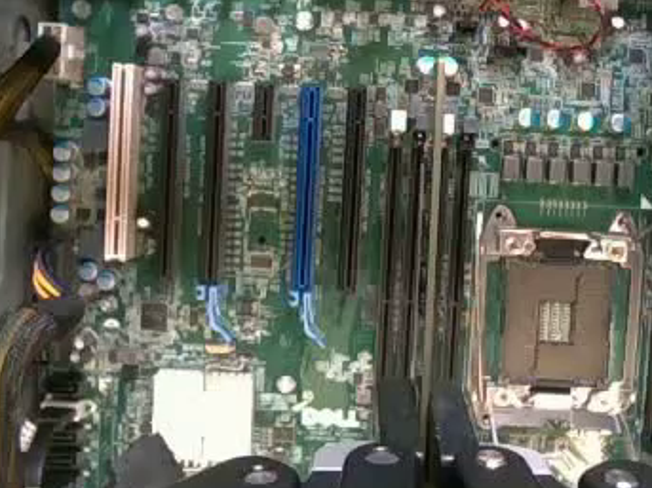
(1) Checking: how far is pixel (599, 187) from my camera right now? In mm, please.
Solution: 331 millimeters
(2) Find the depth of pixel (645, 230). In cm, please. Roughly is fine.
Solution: 33 centimeters
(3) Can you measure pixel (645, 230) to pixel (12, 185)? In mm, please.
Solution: 275 millimeters
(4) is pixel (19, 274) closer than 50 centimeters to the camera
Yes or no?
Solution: yes
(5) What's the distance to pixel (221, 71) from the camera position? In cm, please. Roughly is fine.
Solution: 33 centimeters
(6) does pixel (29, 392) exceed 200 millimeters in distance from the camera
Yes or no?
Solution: yes
